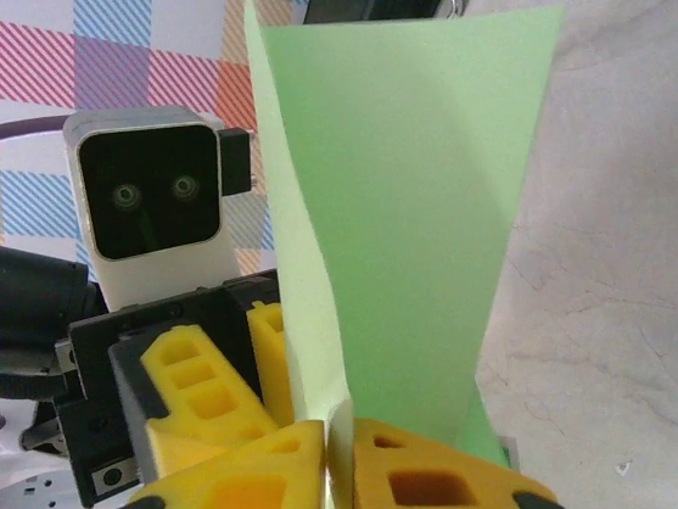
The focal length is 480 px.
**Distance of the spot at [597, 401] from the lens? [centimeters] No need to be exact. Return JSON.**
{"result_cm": 25}

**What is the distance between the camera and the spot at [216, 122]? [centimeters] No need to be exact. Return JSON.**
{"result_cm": 16}

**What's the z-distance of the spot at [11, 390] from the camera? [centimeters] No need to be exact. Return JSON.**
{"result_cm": 22}

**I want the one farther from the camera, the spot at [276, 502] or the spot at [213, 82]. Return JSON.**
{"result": "spot at [213, 82]"}

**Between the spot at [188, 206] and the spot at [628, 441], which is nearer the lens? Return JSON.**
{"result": "spot at [188, 206]"}

